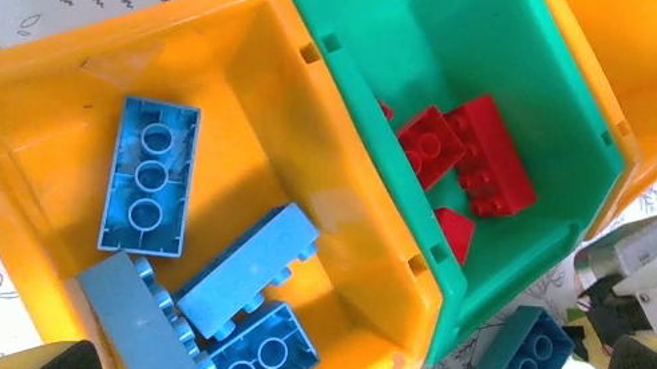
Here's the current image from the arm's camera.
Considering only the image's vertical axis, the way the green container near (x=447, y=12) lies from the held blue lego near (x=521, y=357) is up.
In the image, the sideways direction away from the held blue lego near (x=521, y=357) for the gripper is left.
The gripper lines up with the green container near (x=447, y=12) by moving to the right.
